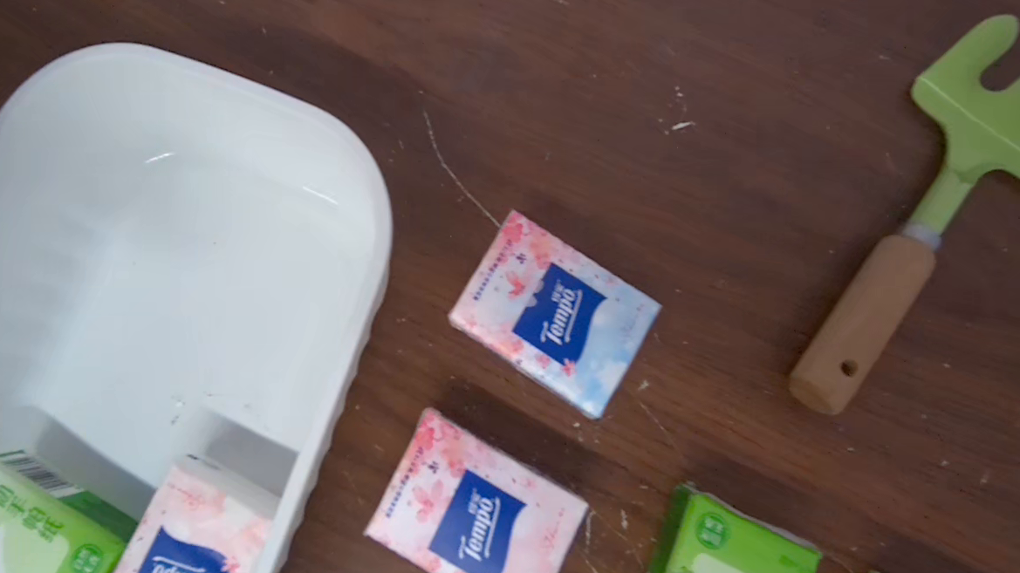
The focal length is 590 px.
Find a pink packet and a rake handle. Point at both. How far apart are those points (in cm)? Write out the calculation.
Pink packet: at (482, 522), depth ≈ 23.1 cm
Rake handle: at (843, 351), depth ≈ 24.7 cm
Offset in the image plane ≈ 16.4 cm
Depth offset = 24.7 − 23.1 = 1.6 cm
Distance = √(offset in the image plane² + depth offset²) = √(16.4² + 1.6²) = 16.5 cm
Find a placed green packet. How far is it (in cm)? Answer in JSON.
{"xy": [721, 548], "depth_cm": 22.7}
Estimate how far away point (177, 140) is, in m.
0.27
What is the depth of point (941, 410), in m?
0.26
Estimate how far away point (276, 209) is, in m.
0.28
